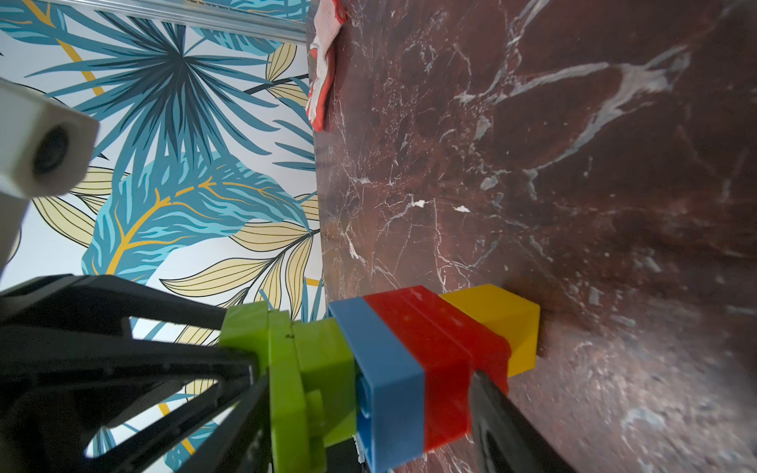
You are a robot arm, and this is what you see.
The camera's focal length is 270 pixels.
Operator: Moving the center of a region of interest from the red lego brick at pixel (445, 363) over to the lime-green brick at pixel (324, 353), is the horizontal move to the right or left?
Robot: Left.
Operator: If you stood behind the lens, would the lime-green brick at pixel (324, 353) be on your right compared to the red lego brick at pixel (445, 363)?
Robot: No.
